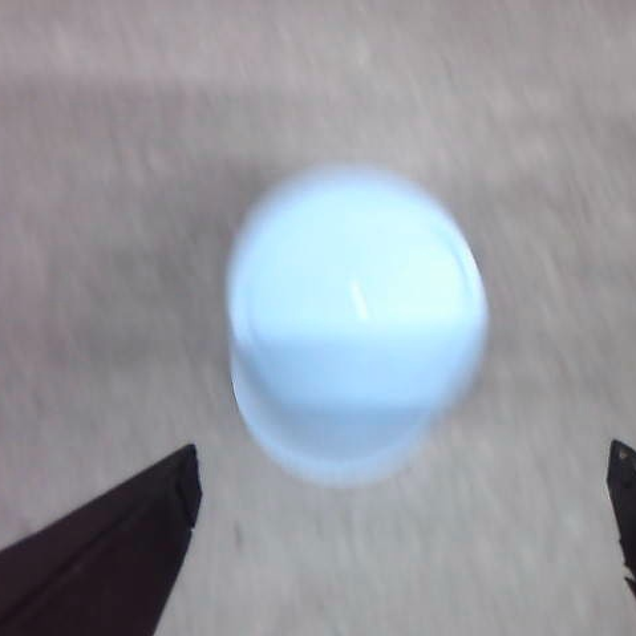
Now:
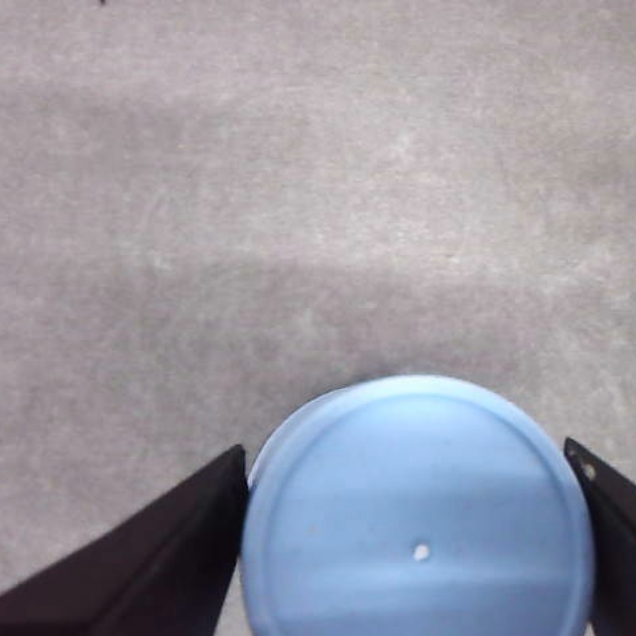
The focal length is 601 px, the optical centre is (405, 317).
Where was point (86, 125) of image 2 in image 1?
[87, 46]
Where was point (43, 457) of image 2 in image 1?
[68, 319]
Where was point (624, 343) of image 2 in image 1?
[556, 222]
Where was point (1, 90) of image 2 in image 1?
[13, 19]
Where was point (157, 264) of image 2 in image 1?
[154, 162]
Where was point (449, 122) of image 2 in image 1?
[403, 37]
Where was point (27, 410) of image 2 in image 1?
[53, 282]
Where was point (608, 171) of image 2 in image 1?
[543, 77]
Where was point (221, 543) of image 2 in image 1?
on the gripper
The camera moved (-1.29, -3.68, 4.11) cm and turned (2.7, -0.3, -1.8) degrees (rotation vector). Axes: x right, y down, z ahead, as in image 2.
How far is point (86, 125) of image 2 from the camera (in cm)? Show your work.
Match in image 1: (87, 46)
Lens distortion: small
Without the rotation = (87, 46) rotated by (-2.7, 0.3, 1.8) degrees = (105, 71)
Parallax in y = 71 − 125 = -54 px
Pixels from centre = 71 − 317 = -246 px
Depth = (focal length × move down − pixels from centre × move ahead) ÷ parallax = (601 × (-3.68) − (-246) × 4.11) ÷ (-54) = (-2211.68 − (-1011.06)) ÷ (-54) = -1200.62 ÷ (-54) = 22.2 cm
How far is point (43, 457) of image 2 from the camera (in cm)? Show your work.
Match in image 1: (68, 319)
Lens distortion: small
Without the rotation = (68, 319) rotated by (-2.7, 0.3, 1.8) degrees = (71, 337)
Parallax in y = 337 − 457 = -120 px
Pixels from centre = 337 − 317 = 20 px
Depth = (focal length × move down − pixels from centre × move ahead) ÷ parallax = (601 × (-3.68) − 20 × 4.11) ÷ (-120) = (-2211.68 − 82.2) ÷ (-120) = -2293.88 ÷ (-120) = 19.1 cm
